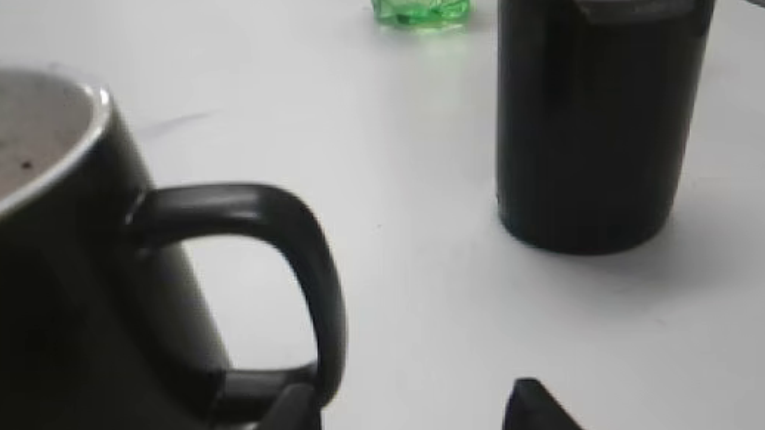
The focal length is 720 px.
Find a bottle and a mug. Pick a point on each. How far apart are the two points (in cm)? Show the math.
Bottle: at (603, 42), depth ~ 19.0 cm
Mug: at (98, 404), depth ~ 13.0 cm
Gap across the image ~ 13.5 cm
Depth gap = 19.0 - 13.0 = 6.0 cm
Straight-line distance = sqrt(gap across the image**2 + depth gap**2) = sqrt(13.5**2 + 6.0**2) = 14.8 cm
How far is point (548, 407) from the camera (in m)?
0.107
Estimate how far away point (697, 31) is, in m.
0.200
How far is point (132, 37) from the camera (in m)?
0.457
